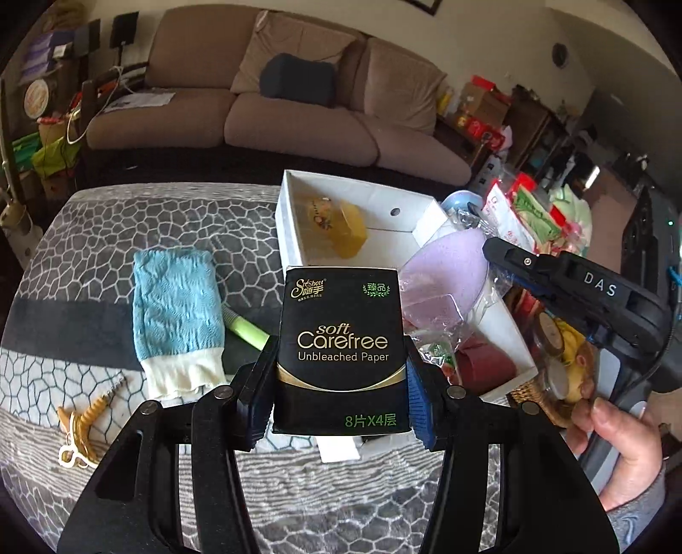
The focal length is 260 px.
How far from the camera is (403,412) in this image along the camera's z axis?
0.088m

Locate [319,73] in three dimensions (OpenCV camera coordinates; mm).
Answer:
(-95, -974, 997)

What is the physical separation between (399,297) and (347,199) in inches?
14.58

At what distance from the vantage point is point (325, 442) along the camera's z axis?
221 mm

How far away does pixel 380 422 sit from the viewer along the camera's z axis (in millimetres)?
86

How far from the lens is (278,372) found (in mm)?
94

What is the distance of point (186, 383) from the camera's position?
0.234m

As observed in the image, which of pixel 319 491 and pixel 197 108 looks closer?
pixel 319 491

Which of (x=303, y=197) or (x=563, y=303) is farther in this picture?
(x=303, y=197)

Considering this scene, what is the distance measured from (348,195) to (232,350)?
1.030ft

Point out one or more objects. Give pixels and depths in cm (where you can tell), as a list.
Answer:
- black tissue pack [341, 341]: 10.0 cm
- blue mitt [174, 298]: 28.4 cm
- worktop [106, 221]
- green handle [247, 330]: 29.8 cm

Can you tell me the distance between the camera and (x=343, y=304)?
0.107 meters

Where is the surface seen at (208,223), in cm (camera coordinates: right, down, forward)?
(-22.3, -8.8, 40.5)

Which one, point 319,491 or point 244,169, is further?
point 244,169

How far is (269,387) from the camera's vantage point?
0.086 metres

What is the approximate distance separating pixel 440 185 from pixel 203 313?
1.293 meters

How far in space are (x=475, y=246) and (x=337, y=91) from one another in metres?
1.425

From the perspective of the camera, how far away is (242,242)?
403 mm
